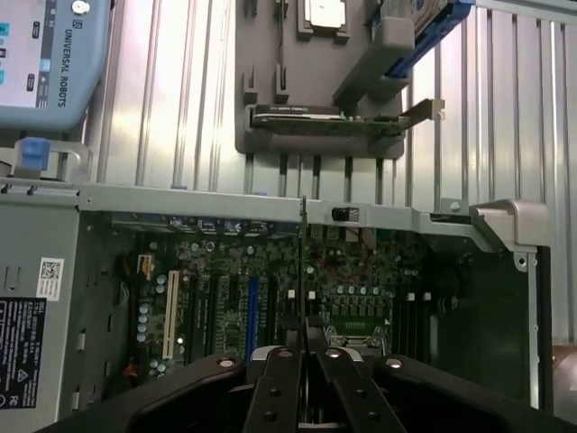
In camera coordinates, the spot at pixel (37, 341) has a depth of 21.0 centimetres.
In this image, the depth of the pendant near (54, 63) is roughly 34.5 centimetres.
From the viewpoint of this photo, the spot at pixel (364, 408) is 7.8 centimetres away.
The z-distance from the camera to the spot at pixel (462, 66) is 47.7 centimetres.
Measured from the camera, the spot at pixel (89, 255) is 24.1 centimetres away.
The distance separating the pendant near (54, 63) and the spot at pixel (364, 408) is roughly 41.2 centimetres.
